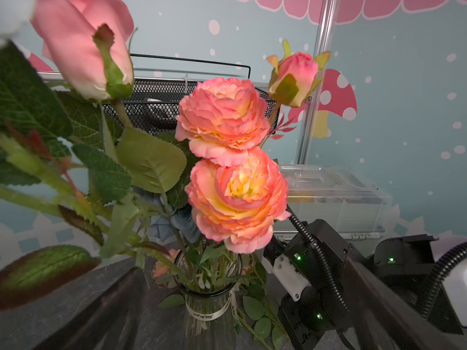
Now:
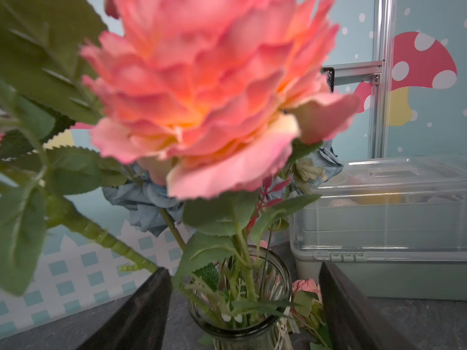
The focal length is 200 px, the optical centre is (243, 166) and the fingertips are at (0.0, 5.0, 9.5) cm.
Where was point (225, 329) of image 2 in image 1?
[199, 292]
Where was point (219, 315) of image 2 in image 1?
[196, 284]
